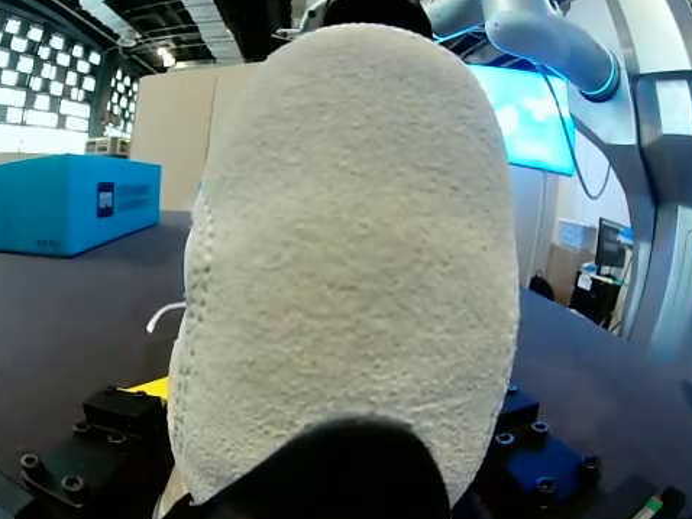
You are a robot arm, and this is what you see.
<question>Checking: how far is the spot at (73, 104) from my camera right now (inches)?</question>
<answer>Estimated at 147.1in.</answer>
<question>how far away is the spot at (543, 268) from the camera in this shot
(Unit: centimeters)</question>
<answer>Around 254.7cm.</answer>
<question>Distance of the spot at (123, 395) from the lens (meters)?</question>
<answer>0.066m from the camera.</answer>
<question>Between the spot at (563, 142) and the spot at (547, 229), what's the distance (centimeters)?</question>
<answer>About 127.1cm, straight-line.</answer>
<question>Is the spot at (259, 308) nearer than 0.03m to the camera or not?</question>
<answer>No.</answer>
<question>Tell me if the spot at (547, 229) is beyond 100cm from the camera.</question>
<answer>Yes.</answer>
